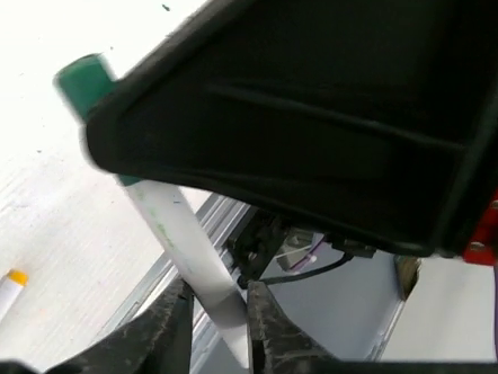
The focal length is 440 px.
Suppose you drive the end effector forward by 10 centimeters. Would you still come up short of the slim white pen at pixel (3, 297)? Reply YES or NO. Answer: NO
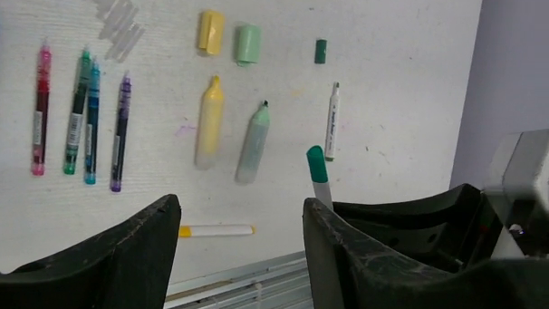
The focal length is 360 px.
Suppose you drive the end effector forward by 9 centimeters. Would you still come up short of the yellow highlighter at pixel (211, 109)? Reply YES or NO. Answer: YES
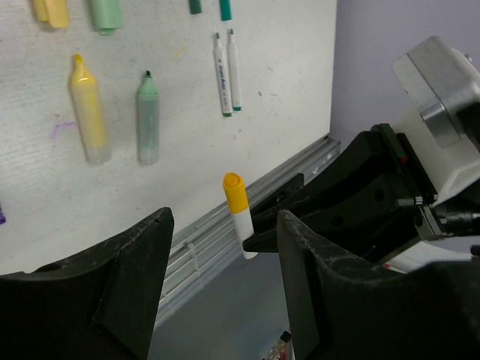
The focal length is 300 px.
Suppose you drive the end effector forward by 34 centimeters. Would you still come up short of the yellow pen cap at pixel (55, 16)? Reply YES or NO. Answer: NO
